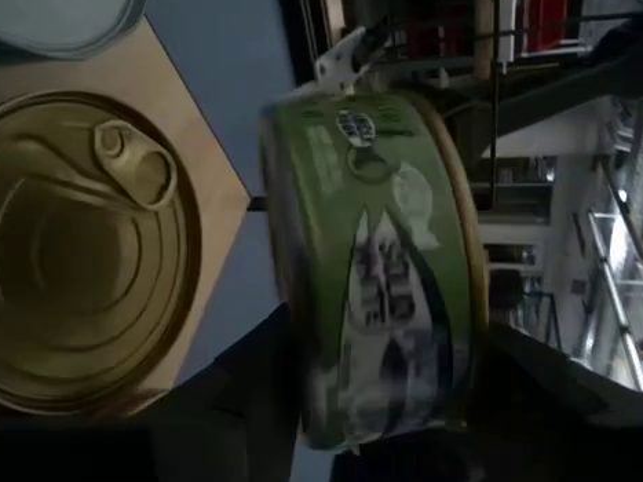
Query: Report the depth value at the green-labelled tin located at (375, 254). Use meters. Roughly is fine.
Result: Approx. 0.08 meters
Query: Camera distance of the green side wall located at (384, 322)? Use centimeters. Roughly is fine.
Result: Approx. 8 centimeters
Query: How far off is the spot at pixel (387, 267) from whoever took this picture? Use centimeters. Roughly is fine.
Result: Approx. 8 centimeters
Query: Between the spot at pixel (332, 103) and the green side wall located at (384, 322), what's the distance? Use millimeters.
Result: Approx. 47 millimeters
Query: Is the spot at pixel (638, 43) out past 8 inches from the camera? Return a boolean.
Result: True
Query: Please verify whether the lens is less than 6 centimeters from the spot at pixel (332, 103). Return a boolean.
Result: False
